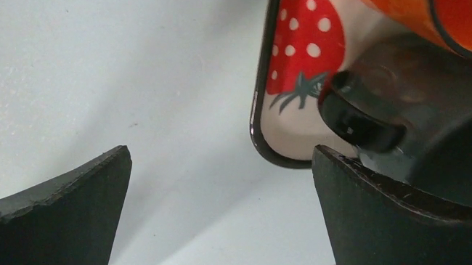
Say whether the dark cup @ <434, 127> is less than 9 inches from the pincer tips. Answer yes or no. yes
